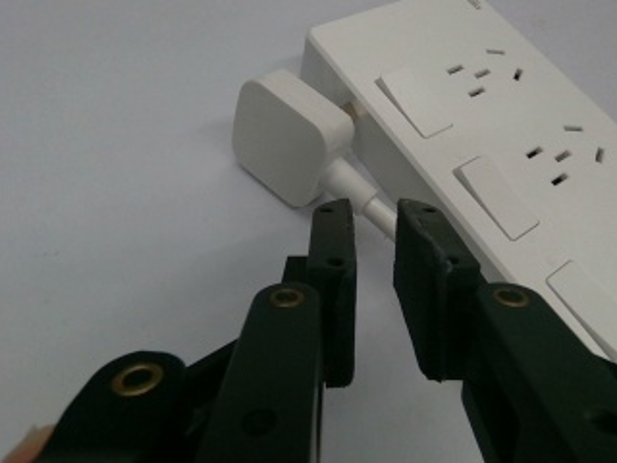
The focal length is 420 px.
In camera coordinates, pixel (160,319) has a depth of 5.1 inches.
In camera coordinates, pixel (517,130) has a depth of 5.6 inches.
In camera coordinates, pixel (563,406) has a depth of 1.9 inches.
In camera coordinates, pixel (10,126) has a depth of 6.1 inches.
